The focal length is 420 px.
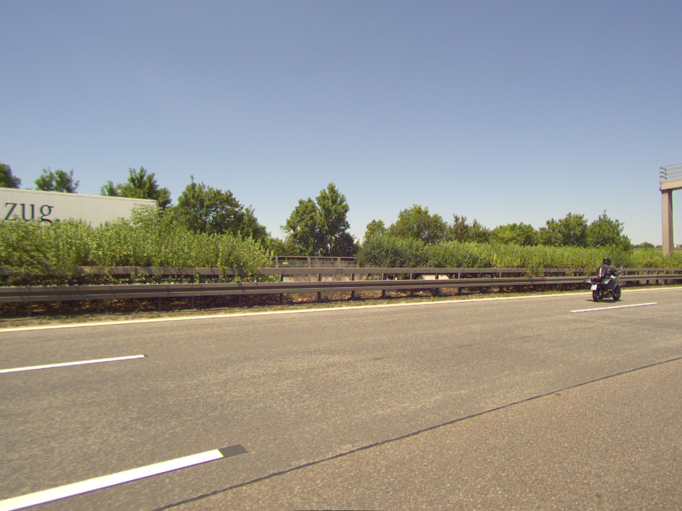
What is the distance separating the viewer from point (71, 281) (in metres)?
9.33

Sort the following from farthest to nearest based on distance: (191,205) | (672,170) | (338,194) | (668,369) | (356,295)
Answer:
(338,194) → (672,170) → (191,205) → (356,295) → (668,369)

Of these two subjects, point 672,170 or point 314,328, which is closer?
point 314,328

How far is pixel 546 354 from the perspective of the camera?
6.41 m

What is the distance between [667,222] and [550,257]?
16.8m

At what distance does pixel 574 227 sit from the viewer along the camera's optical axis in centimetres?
6121

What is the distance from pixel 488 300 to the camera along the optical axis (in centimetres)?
1376

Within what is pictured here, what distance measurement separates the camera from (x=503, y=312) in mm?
10952

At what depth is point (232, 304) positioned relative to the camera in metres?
11.2

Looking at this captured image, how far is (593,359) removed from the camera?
6.26 m

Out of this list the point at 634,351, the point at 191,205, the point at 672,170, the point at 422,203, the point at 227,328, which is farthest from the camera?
the point at 422,203

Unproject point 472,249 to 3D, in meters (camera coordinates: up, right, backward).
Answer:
(0.25, 5.59, -17.90)

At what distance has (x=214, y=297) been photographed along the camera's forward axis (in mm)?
11666

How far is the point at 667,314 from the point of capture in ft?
37.0

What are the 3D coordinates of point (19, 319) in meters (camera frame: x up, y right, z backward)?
(-1.25, -6.50, -8.45)

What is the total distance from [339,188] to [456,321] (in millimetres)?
32671

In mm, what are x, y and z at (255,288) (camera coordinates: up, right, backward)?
(-992, -2610, -12856)

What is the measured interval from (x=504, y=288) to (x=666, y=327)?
8.99m

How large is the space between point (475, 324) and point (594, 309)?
512 cm

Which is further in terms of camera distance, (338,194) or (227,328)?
(338,194)

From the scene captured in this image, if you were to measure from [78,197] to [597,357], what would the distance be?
818 inches

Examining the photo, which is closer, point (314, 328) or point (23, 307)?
point (314, 328)

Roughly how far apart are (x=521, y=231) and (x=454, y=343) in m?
52.2
